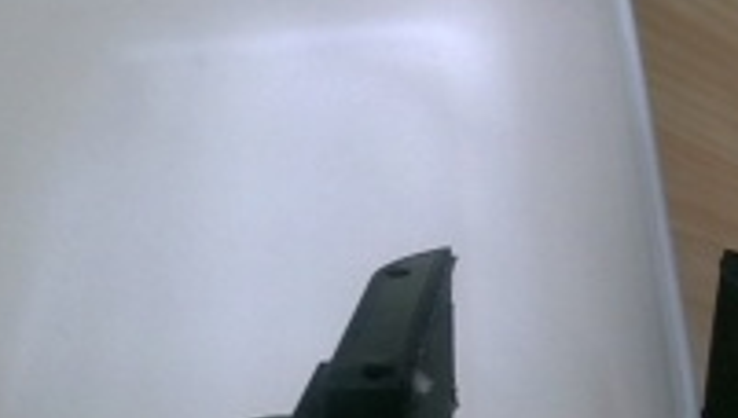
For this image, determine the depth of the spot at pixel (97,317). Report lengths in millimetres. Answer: 261
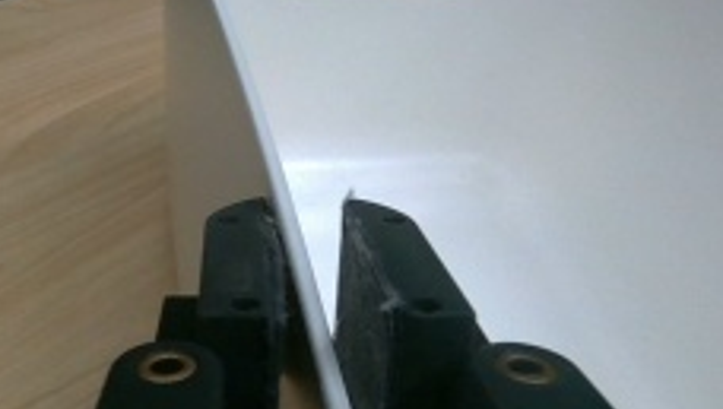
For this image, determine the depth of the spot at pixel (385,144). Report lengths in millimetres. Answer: 320
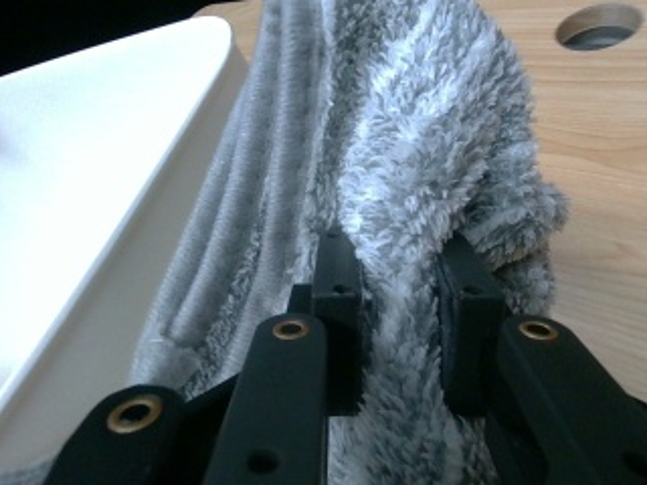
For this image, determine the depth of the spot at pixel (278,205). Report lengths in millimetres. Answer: 103
